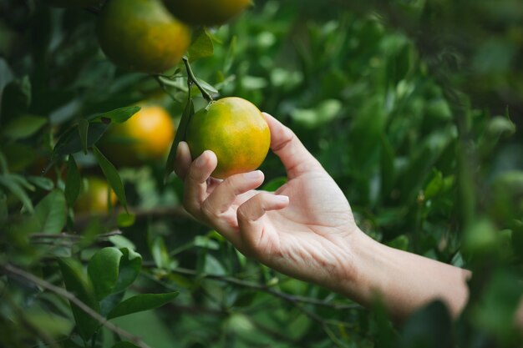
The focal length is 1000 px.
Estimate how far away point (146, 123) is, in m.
0.965
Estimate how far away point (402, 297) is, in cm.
75.0
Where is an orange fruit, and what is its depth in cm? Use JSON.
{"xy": [230, 135], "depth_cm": 65.9}
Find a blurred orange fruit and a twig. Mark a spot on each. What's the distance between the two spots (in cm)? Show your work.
Blurred orange fruit: at (139, 138), depth ≈ 94.5 cm
Twig: at (269, 290), depth ≈ 85.8 cm
Offset in the image plane ≈ 18.2 cm
Depth offset = 94.5 - 85.8 = 8.7 cm
Distance = √(offset in the image plane² + depth offset²) = √(18.2² + 8.7²) = 20.2 cm
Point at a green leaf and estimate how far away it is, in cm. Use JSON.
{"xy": [179, 137], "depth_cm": 67.6}
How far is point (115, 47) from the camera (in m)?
0.579
